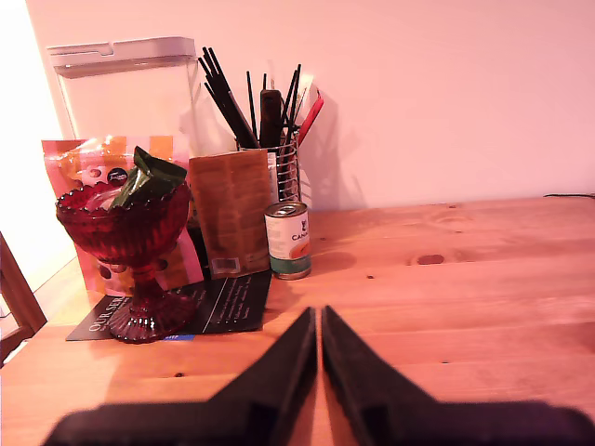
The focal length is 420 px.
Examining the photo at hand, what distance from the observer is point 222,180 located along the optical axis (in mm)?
465

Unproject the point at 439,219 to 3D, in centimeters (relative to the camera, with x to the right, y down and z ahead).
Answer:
(21.3, -1.9, 68.4)

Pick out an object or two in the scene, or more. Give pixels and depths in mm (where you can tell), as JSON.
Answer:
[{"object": "small labelled tin can", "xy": [286, 240], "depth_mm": 501}, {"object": "red glass dish", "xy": [125, 245]}]

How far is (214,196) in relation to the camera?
472 millimetres

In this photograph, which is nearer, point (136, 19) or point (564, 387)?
point (564, 387)

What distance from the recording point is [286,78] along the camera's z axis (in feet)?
2.177

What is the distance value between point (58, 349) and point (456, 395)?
40.2cm

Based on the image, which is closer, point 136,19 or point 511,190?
point 136,19

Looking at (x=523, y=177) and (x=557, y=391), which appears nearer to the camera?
(x=557, y=391)

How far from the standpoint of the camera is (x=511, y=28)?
0.619m

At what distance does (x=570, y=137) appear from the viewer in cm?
67.4

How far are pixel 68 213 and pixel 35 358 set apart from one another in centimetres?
18.8

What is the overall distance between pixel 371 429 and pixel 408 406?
1.3cm

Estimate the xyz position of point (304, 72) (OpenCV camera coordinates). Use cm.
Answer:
(-0.5, -24.9, 65.9)

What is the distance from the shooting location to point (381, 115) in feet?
2.232

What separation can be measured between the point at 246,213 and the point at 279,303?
0.113 m

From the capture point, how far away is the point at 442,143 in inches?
27.28

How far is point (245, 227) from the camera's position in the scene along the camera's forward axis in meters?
0.503
